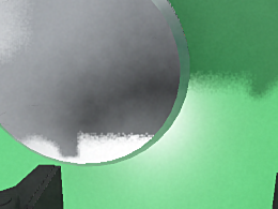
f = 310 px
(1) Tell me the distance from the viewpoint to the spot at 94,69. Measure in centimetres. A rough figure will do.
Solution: 12 centimetres.
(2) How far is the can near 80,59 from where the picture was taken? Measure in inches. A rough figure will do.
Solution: 5 inches.
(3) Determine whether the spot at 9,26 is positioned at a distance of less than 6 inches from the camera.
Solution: Yes.
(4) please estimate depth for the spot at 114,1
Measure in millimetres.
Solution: 106 millimetres.
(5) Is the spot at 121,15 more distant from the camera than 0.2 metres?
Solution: No.
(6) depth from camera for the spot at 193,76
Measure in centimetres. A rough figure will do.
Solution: 15 centimetres.
